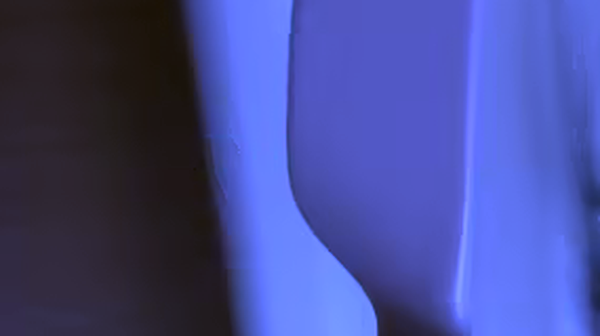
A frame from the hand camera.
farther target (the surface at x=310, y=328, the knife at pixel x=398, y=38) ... the surface at x=310, y=328
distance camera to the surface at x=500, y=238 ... 9 inches
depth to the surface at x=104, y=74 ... 9 inches
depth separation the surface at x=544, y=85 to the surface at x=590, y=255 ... 2 inches
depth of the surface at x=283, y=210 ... 8 inches
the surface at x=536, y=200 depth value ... 8 inches
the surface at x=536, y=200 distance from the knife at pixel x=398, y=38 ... 6 inches
